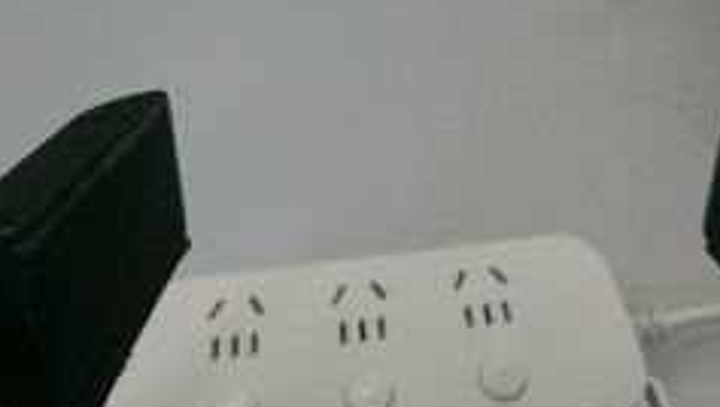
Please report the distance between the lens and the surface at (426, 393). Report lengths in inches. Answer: 8.2 in
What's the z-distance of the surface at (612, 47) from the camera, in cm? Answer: 34.8 cm
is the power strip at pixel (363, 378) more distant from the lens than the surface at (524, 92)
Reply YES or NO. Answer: NO
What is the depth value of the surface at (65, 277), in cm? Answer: 7.5 cm
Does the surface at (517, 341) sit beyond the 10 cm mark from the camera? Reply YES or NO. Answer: YES
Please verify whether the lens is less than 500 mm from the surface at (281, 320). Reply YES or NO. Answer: YES
